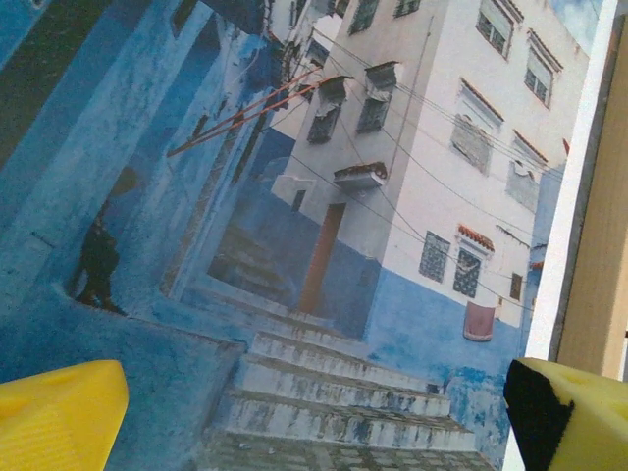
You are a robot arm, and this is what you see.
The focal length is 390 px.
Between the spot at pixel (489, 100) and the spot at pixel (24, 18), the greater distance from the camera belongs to the spot at pixel (489, 100).
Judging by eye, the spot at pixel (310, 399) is 14.8 cm from the camera.
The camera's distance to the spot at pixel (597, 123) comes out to 25.9 cm.
